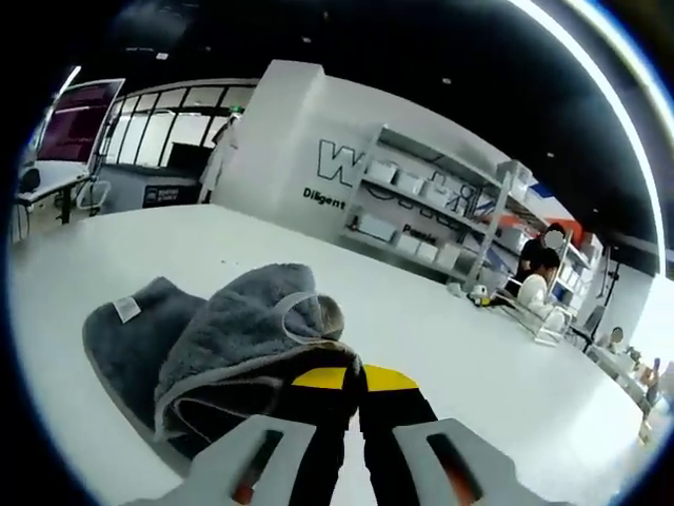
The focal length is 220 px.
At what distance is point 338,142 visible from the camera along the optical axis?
95.79 inches

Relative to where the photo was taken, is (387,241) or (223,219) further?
(387,241)

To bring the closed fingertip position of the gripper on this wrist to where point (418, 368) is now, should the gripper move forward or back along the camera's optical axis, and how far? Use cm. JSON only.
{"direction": "forward", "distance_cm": 20.0}

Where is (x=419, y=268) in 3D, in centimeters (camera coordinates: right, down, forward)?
(86.9, 6.7, 270.4)

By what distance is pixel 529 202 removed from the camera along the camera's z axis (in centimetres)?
206.9

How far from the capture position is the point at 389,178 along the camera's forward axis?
2.134 metres

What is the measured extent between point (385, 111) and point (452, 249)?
1.911m

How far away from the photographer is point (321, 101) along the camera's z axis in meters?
2.273

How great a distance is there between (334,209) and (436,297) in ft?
6.780

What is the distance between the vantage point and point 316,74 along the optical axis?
6.531ft

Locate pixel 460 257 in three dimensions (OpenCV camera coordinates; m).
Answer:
(1.346, -0.064, 2.488)

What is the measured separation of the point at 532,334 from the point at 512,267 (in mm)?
2666

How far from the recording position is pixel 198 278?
0.332 meters

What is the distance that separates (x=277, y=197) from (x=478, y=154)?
275.9 cm

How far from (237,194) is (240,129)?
33.43 inches

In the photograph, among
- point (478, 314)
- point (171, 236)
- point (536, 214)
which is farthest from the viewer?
point (536, 214)

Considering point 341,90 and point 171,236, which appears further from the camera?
point 341,90

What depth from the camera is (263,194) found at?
2478 mm

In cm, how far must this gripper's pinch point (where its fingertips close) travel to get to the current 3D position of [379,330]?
30.1

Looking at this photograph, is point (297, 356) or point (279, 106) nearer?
point (297, 356)

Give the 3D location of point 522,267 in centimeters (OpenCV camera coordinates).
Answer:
(178.7, 4.4, 180.5)

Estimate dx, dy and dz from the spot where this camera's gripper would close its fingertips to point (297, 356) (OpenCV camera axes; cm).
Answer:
(-3.9, -0.7, -2.2)

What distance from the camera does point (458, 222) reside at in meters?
2.666

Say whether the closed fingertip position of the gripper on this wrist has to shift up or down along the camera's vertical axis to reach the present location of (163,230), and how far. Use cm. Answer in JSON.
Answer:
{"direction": "up", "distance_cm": 14.5}

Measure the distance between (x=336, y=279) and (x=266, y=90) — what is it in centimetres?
280.1

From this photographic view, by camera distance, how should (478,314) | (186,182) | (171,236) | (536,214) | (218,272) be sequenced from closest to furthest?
(218,272), (171,236), (478,314), (186,182), (536,214)

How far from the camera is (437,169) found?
2.504 metres
